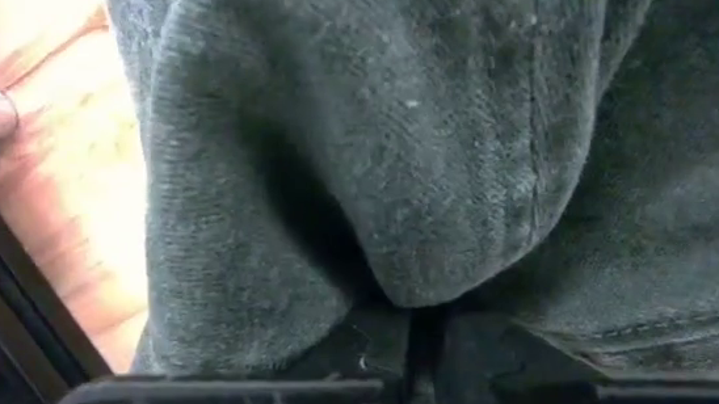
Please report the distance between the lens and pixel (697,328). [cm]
About 7.8 cm from the camera.
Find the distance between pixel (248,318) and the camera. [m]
Estimated at 0.070 m.
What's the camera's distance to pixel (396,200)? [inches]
It's about 2.7 in away.
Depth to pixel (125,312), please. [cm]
Around 9.7 cm.
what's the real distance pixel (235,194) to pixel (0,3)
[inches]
That's roughly 2.8 in.
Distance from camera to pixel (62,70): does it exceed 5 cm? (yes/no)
yes
